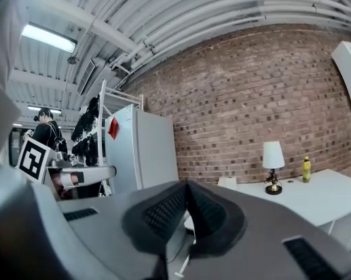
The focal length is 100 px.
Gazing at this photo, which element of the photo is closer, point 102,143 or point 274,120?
point 274,120

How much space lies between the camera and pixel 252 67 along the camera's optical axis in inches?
30.03

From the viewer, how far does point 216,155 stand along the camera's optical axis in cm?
100.9

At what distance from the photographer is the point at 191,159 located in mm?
1160

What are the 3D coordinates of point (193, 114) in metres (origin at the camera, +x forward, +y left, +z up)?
(1.145, -0.201, 0.290)

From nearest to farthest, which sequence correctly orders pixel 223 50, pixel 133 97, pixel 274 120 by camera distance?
pixel 274 120 < pixel 223 50 < pixel 133 97

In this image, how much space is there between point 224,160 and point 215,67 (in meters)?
1.083

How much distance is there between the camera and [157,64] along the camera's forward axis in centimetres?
152.1

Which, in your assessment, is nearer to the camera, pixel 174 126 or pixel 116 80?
pixel 174 126

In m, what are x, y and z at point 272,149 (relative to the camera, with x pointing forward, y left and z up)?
(0.535, -0.668, -0.084)

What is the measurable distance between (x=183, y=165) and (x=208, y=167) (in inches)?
12.00

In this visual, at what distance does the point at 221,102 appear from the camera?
96.5 centimetres

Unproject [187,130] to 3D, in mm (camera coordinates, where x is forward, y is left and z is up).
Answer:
(1189, -134, 110)

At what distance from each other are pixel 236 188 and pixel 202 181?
39.6 centimetres

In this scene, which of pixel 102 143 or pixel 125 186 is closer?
pixel 125 186

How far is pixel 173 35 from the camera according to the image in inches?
39.62

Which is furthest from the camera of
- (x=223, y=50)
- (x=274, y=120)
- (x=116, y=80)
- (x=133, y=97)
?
(x=116, y=80)

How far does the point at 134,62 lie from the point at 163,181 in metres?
1.874

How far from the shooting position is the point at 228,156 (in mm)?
938

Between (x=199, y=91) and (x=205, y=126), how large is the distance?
43.3 cm

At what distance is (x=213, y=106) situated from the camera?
1.015 metres

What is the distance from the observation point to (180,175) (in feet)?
4.095

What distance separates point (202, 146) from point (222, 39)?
147.4 cm
